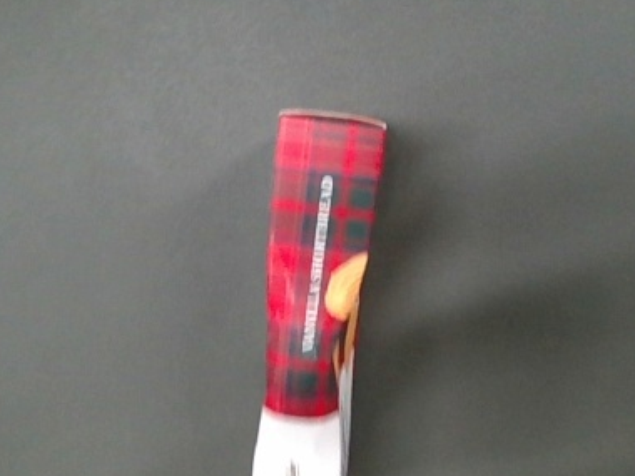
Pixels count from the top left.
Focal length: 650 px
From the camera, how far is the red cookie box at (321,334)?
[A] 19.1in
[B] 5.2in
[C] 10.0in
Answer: C
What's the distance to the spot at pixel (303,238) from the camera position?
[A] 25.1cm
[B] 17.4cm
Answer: A
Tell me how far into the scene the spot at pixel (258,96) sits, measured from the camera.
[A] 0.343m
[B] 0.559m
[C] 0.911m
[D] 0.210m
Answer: A
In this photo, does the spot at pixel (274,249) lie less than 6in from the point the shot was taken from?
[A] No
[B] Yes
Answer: A
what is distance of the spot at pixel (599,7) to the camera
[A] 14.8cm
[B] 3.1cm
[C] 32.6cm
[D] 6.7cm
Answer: C
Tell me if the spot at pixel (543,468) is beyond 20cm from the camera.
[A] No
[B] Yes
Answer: B
